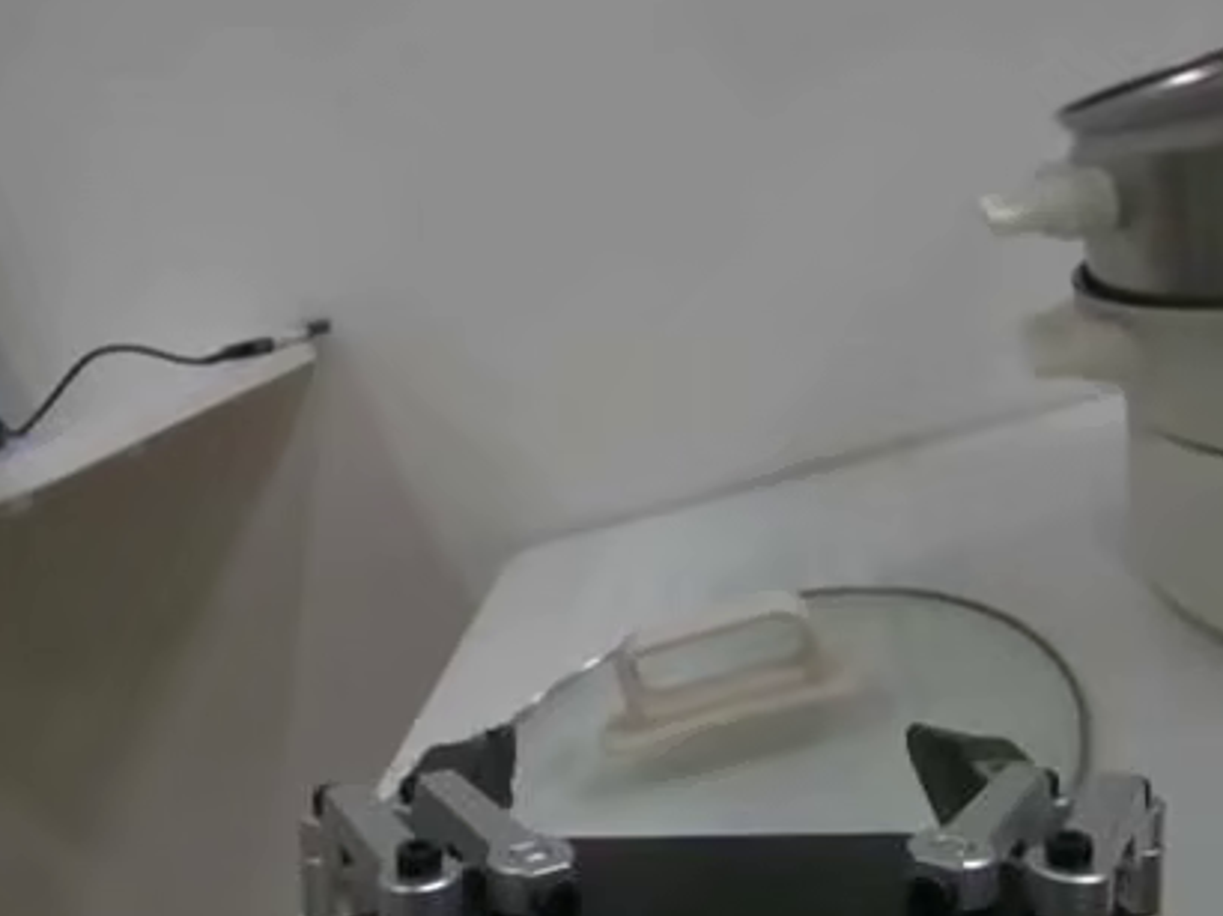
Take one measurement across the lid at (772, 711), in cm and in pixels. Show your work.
True size ≈ 27.6 cm
Opposite edges: (521, 716), (1085, 705)
Apparent size = √((1085 − 521)² + (716 − 705)²) = 564 px
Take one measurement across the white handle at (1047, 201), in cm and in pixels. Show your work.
True size ≈ 5.4 cm
Opposite edges: (982, 201), (1117, 201)
Apparent size = 1117 − 982 = 135 px
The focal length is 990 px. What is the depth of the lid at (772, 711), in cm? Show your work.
Depth = focal length × true size / apparent size = 990 × 27.6 / 564 = 48.4 cm
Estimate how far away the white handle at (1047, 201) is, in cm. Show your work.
Depth = focal length × true size / apparent size = 990 × 5.4 / 135 = 39.6 cm
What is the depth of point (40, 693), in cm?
91.4
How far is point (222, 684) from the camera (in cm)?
88.8
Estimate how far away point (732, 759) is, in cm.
43.0
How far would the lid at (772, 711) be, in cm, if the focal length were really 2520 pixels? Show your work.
Depth = focal length × true size / apparent size = 2520 × 27.6 / 564 = 123.3 cm
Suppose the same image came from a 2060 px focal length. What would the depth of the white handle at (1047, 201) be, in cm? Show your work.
Depth = focal length × true size / apparent size = 2060 × 5.4 / 135 = 82.4 cm
